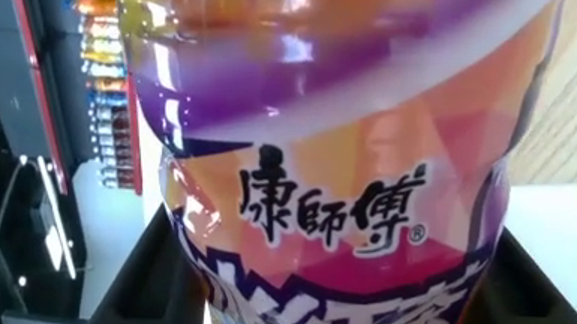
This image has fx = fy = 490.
> Depth to pixel column 553, row 224, please.
Options: 22.5 cm | 52.3 cm | 14.7 cm | 34.3 cm
14.7 cm
> Depth to pixel column 125, row 149, please.
Options: 427.6 cm | 200.2 cm | 93.8 cm | 913.2 cm
200.2 cm
> Depth to pixel column 113, row 153, please.
Options: 52.7 cm | 82.2 cm | 199.6 cm | 128.1 cm
199.6 cm
> Depth to pixel column 576, row 170, please.
Options: 205.5 cm | 19.3 cm | 42.5 cm | 93.5 cm
19.3 cm
> Depth to pixel column 573, row 198, please.
Options: 7.8 cm | 11.0 cm | 15.6 cm
15.6 cm
> Depth to pixel column 576, row 161, please.
Options: 7.0 cm | 13.8 cm | 9.8 cm | 19.3 cm
19.3 cm
